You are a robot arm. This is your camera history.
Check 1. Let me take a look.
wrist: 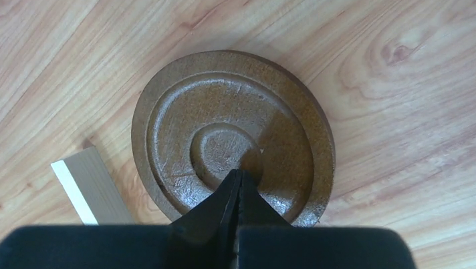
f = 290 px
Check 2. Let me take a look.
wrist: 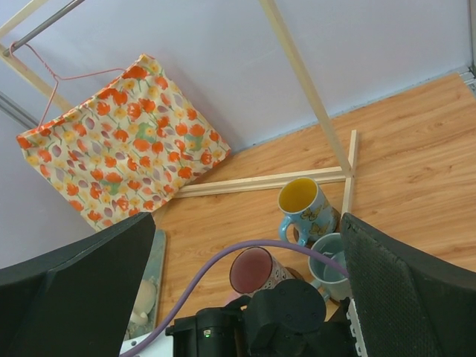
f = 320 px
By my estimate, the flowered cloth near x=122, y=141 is 84.4cm from the camera.
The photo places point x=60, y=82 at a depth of 91.8cm.
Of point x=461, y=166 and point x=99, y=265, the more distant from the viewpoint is point x=461, y=166.
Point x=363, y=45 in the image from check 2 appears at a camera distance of 74.3cm.
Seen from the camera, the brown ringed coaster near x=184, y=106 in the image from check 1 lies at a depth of 14.1cm.
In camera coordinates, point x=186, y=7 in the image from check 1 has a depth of 13.9cm.
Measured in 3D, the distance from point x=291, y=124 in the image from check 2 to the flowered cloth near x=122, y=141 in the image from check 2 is 47.2cm.
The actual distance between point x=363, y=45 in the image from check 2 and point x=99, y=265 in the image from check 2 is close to 80.6cm.
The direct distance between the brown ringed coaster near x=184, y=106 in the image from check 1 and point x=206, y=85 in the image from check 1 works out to 1.7cm.
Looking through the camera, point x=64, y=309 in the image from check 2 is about 8.5cm away.
